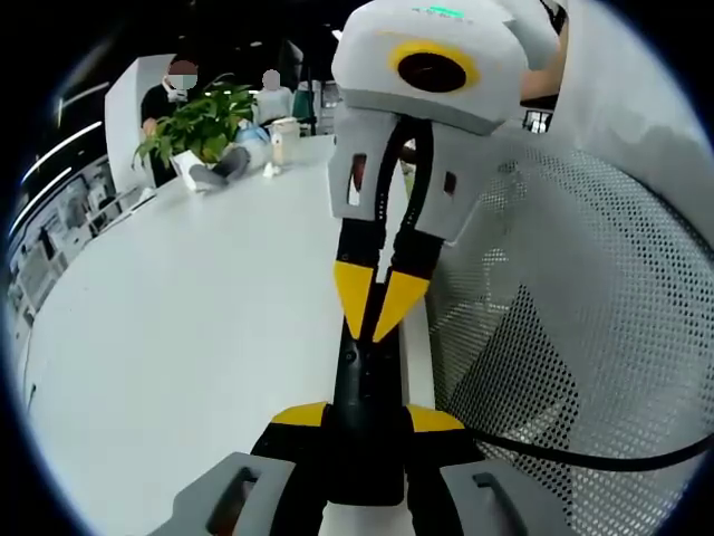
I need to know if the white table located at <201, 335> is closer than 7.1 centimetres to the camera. No
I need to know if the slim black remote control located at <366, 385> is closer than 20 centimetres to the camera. Yes
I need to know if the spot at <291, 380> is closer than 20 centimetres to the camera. Yes
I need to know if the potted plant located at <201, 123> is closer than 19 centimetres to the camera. No
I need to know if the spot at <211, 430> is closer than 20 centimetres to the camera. Yes
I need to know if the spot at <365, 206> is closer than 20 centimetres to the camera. Yes
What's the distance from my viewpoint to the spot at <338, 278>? 12.0 centimetres
